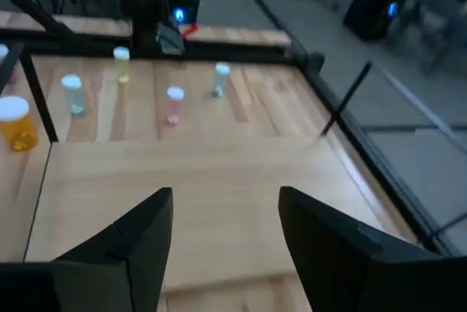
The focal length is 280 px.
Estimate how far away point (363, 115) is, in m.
2.037
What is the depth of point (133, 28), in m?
0.576
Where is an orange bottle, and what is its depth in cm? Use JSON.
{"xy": [14, 122], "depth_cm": 36.7}
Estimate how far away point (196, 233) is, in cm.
30.6
